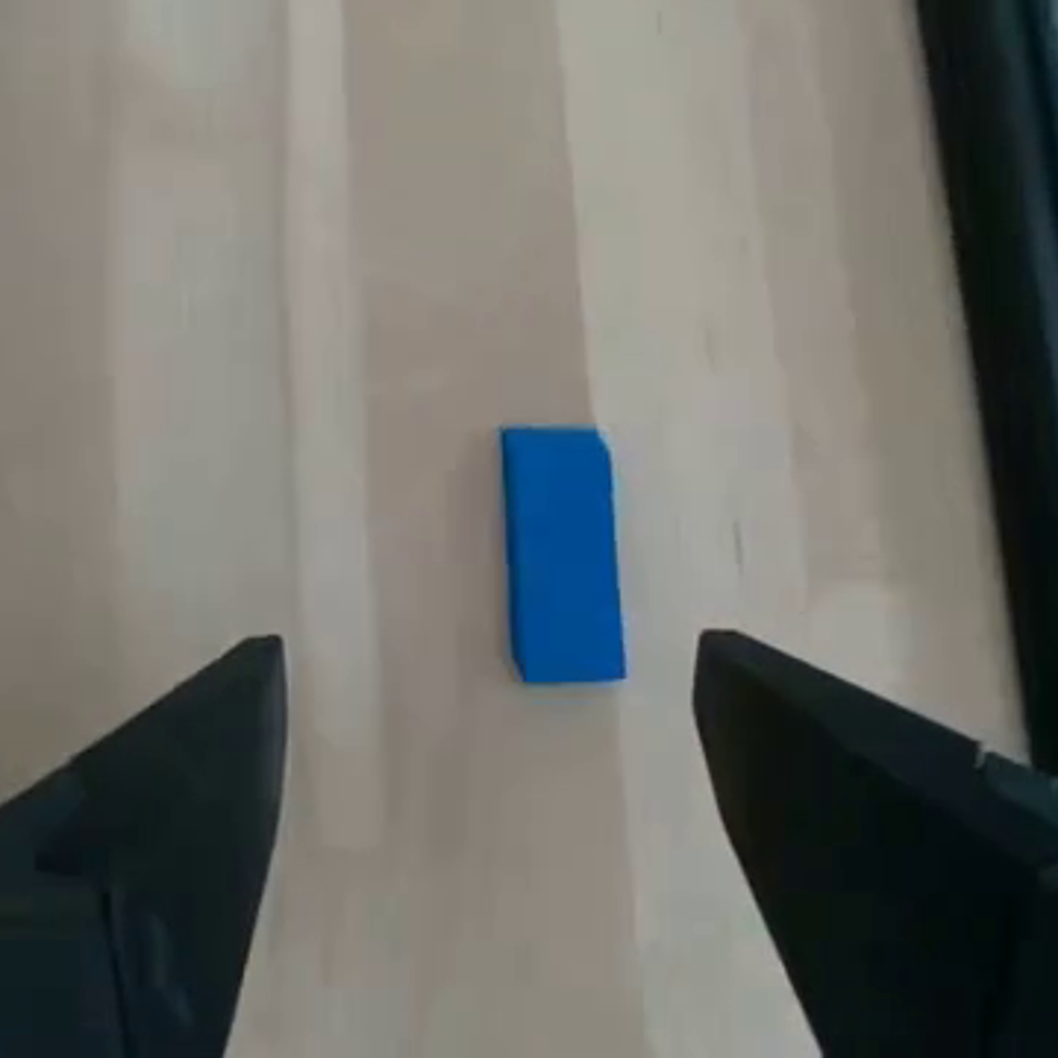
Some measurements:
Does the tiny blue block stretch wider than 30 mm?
no
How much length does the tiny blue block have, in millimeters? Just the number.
45
